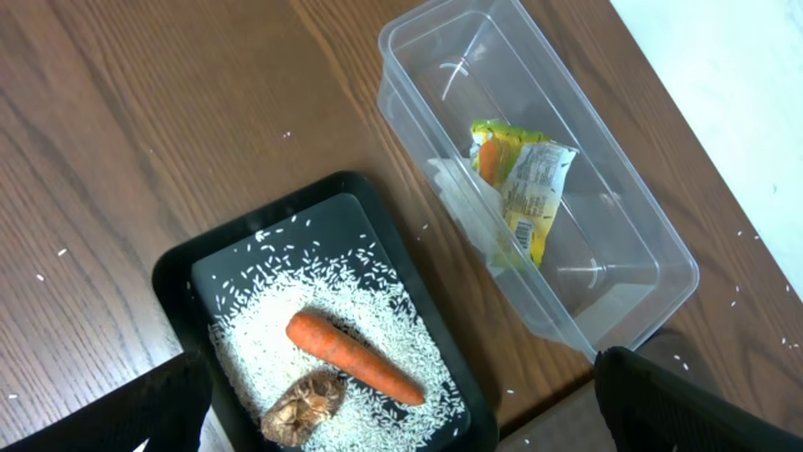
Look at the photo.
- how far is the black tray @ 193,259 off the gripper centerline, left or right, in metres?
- 0.176m to the left
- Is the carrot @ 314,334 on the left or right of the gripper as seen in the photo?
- left
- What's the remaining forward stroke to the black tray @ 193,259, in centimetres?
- 22.2cm
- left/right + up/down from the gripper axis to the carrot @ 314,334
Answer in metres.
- 0.073m to the left, 0.153m down
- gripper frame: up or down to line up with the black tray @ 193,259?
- down
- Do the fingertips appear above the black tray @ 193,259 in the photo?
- no
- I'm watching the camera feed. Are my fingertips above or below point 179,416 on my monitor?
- above
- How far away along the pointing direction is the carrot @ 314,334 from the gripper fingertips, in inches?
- 7.4in
